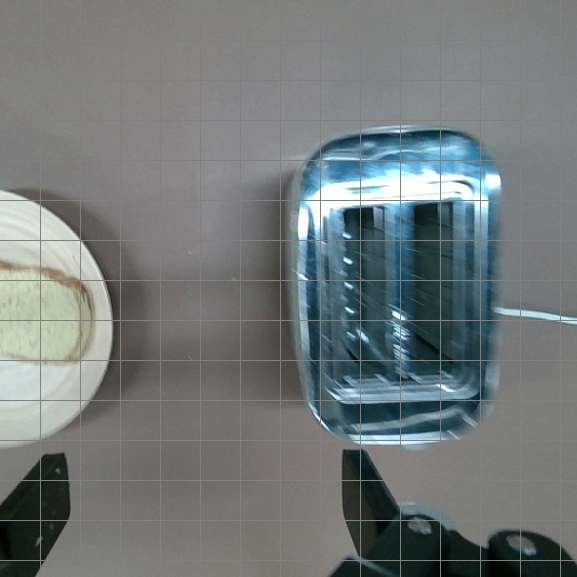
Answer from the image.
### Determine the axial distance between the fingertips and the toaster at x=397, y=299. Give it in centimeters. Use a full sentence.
The forward distance from the fingertips along the approach axis to the toaster at x=397, y=299 is 20.7cm.

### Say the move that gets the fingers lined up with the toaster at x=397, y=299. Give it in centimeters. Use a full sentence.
To aim the arm at the toaster at x=397, y=299, jog it 14.0cm to the right and 2.8cm up.

